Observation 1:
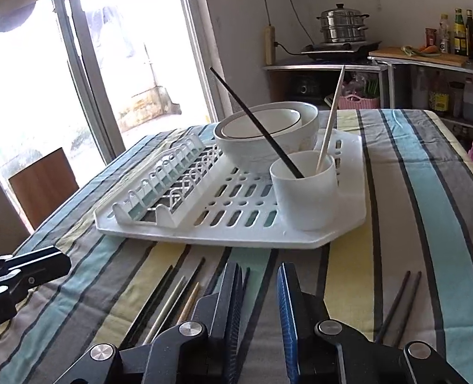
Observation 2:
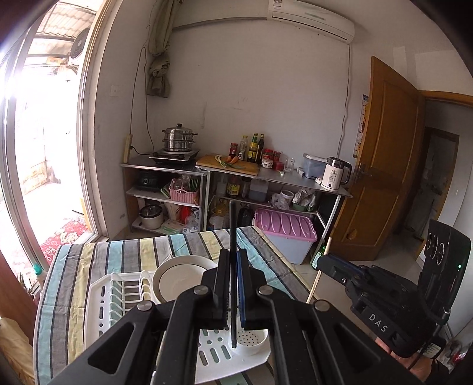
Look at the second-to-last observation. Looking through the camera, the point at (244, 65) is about 1496 mm away.
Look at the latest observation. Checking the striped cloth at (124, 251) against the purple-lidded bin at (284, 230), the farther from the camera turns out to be the purple-lidded bin.
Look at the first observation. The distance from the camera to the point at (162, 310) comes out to 256 mm.
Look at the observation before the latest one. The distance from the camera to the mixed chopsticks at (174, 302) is 261 mm.
